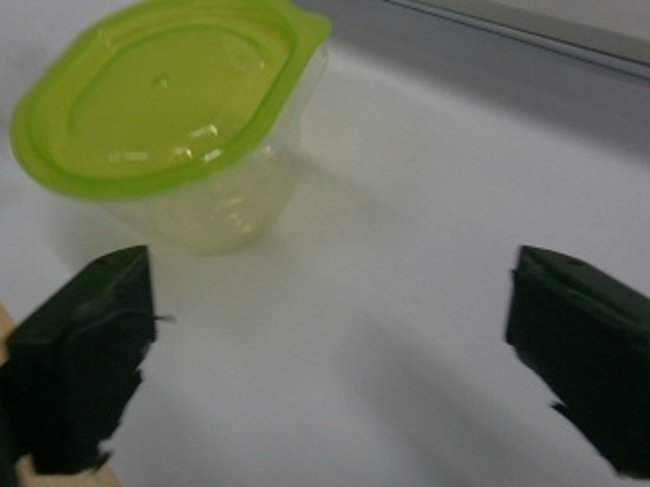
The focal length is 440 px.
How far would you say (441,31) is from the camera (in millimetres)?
230

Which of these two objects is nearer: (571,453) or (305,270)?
(571,453)

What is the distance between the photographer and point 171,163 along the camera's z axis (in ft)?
0.44

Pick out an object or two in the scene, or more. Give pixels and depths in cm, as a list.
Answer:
- tub (167, 112): 14.5 cm

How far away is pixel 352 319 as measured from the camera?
0.521ft

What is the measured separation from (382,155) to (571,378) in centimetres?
13.4

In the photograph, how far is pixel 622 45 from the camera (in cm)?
18.9

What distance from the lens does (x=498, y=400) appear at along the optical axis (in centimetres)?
13.9

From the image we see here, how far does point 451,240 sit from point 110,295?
128mm

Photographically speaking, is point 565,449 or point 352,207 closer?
point 565,449

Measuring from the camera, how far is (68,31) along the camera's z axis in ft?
0.96

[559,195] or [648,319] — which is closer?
[648,319]

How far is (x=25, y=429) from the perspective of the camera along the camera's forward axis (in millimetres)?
61

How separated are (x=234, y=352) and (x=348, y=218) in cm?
6.9

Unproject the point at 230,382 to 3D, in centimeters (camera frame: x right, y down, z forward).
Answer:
(-3.3, 4.9, 15.3)

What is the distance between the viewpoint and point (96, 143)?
141 mm

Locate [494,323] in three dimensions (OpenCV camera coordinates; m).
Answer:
(0.056, 0.027, 0.152)

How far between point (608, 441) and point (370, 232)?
0.373 ft
